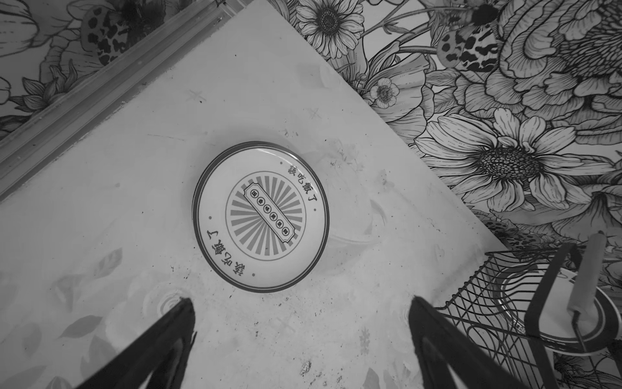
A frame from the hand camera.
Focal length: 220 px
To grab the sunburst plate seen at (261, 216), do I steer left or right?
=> Left
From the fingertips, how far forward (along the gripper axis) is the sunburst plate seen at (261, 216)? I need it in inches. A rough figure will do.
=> 7 inches
